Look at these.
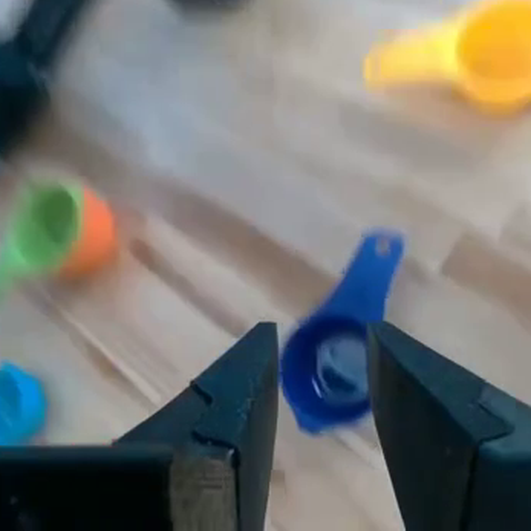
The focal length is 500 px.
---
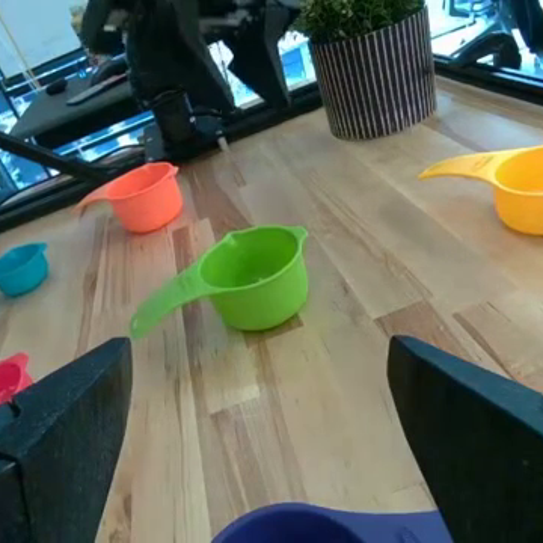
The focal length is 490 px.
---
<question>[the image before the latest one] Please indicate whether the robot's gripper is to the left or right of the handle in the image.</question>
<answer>left</answer>
